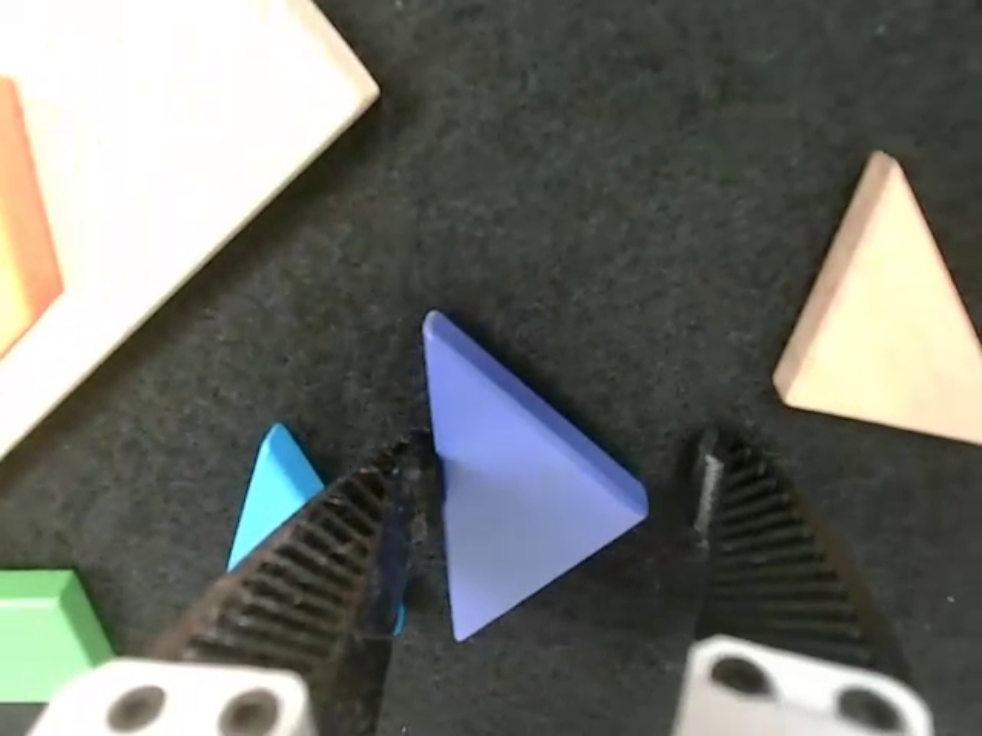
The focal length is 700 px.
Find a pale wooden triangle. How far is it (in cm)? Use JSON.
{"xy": [884, 308], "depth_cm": 9.8}
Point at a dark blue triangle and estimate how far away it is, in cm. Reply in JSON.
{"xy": [514, 483], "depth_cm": 11.7}
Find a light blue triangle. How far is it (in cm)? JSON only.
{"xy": [276, 483], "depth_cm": 12.1}
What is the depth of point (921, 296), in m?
0.10
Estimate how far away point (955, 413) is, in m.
0.10
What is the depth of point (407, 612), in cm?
14.6
